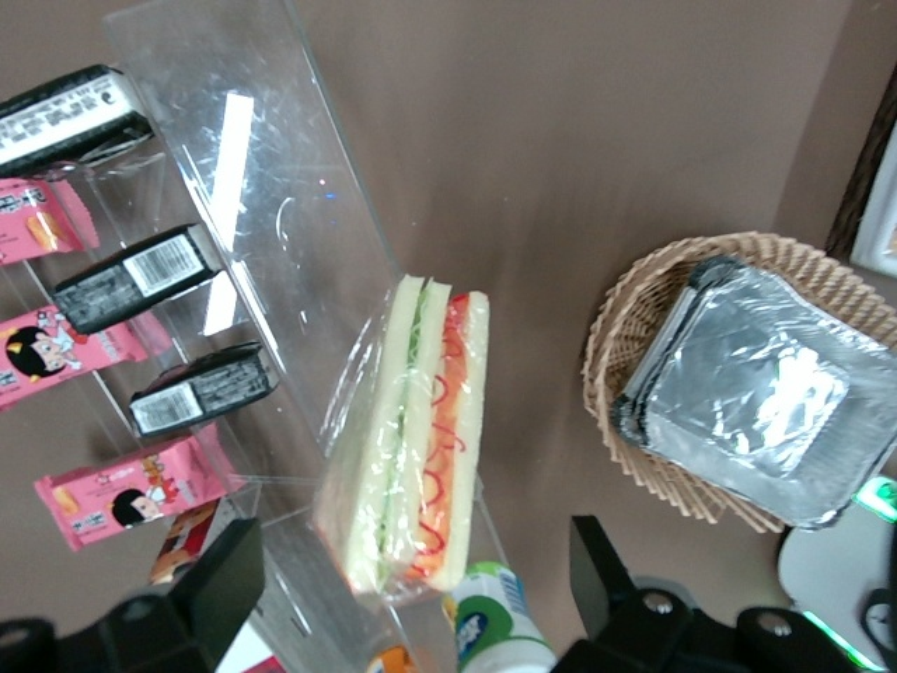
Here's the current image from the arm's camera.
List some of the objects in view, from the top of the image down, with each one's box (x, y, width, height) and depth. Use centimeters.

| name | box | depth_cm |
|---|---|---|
| clear plastic box | [0, 0, 456, 672] | 25.2 |
| pink snack packet | [0, 178, 98, 88] | 31.8 |
| woven basket | [583, 233, 314, 300] | 46.0 |
| silver plastic package | [614, 258, 283, 269] | 45.0 |
| silver plastic package | [313, 276, 176, 327] | 21.3 |
| pink snack packet | [0, 306, 147, 105] | 33.5 |
| pink snack packet | [35, 425, 198, 126] | 36.8 |

